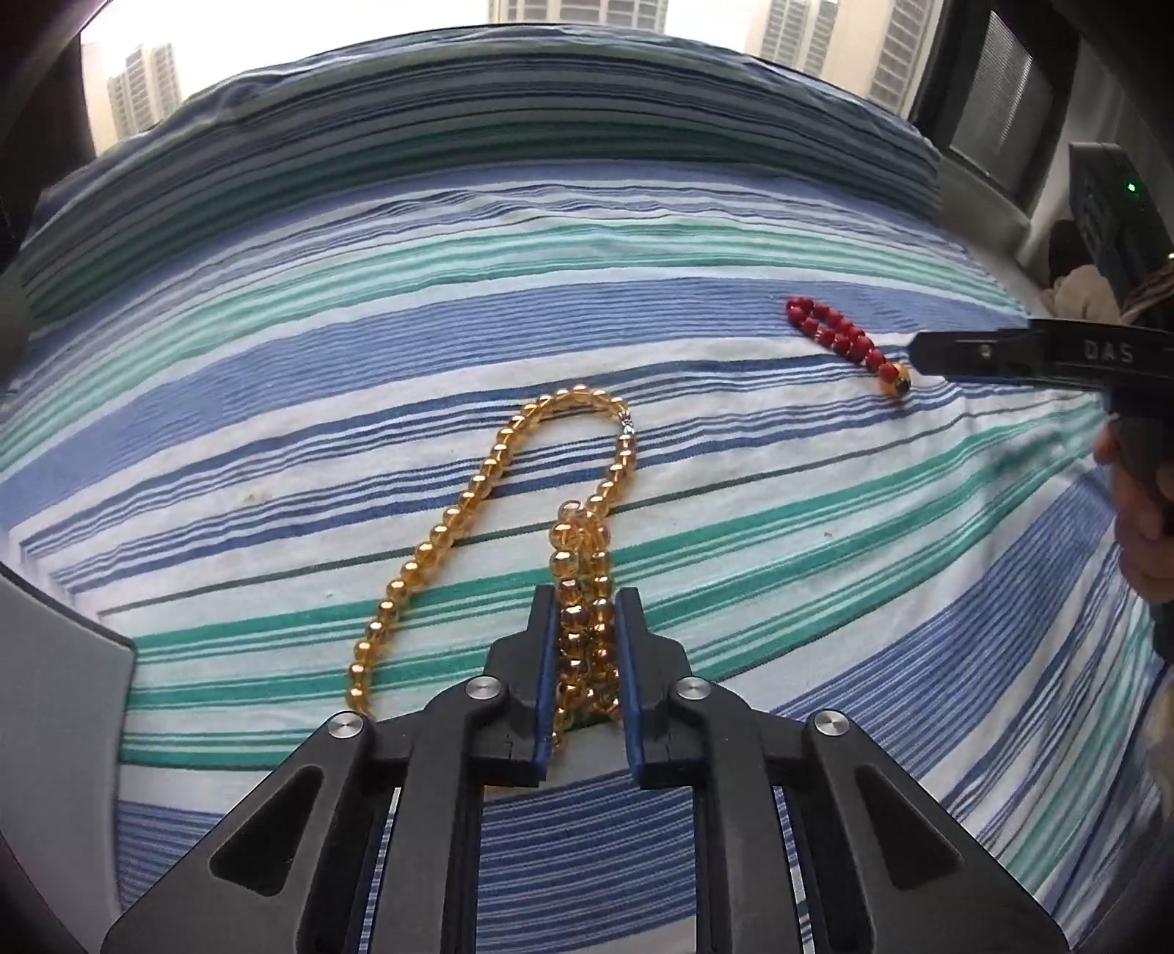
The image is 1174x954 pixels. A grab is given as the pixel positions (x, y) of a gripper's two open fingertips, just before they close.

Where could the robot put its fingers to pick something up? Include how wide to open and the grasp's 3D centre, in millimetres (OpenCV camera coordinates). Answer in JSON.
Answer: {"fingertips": [[849, 392], [883, 351]], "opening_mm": 59, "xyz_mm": [145, -59, 192]}

